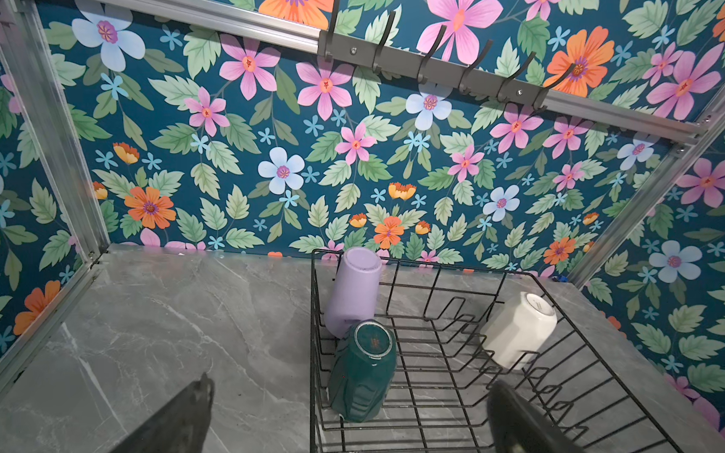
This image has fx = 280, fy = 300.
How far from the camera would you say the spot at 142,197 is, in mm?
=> I'd estimate 521 mm.
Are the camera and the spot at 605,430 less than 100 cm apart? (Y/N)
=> Y
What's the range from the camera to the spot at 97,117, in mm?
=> 443 mm or so.
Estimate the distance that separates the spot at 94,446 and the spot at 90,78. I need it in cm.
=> That's roughly 47.4 cm.
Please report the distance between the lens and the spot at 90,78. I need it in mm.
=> Roughly 415 mm.
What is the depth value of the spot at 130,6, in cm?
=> Maybe 36.5 cm.
